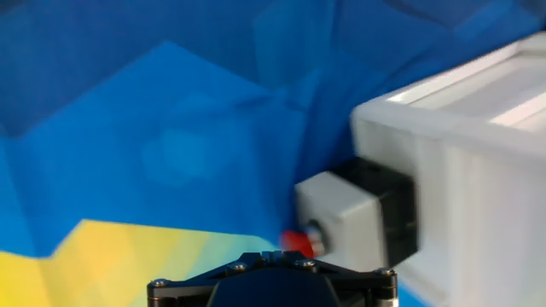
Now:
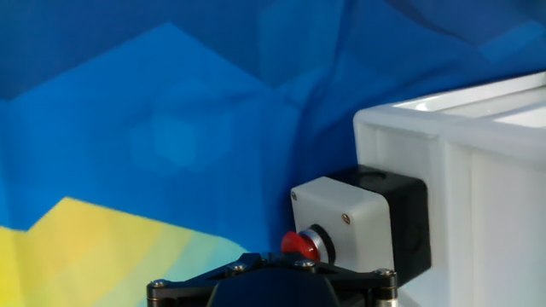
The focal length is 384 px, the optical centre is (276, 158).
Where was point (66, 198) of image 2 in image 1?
[83, 220]
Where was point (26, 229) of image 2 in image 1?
[50, 255]
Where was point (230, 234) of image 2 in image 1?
[243, 231]
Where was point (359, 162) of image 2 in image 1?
[358, 154]
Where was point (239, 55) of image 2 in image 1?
[240, 61]
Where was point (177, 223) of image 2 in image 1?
[194, 228]
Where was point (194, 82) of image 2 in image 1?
[198, 92]
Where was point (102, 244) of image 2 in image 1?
[125, 257]
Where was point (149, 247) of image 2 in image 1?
[169, 254]
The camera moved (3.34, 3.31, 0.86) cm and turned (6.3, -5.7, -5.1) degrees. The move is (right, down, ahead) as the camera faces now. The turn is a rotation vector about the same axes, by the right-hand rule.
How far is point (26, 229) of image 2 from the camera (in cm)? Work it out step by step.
In image 1: (50, 255)
Lens distortion: small
With the camera's turn undone = (50, 255) rotated by (-6.3, 5.7, 5.1) degrees = (84, 276)
Disparity in x = 84 - 26 = 58 px
Pixels from centre = 84 - 276 = -192 px
Depth = (focal length * move right - pixels from centre * move ahead) / disparity = (384 * 3.34 - (-192) * 0.86) / 58 = (1282.56 - (-165.12)) / 58 = 1447.68 / 58 = 25.0 cm
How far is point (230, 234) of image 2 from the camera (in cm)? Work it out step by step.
In image 1: (243, 231)
Lens distortion: small
With the camera's turn undone = (243, 231) rotated by (-6.3, 5.7, 5.1) degrees = (272, 274)
Disparity in x = 272 - 230 = 42 px
Pixels from centre = 272 - 276 = -4 px
Depth = (focal length * move right - pixels from centre * move ahead) / disparity = (384 * 3.34 - (-4) * 0.86) / 42 = (1282.56 - (-3.44)) / 42 = 1286 / 42 = 30.6 cm
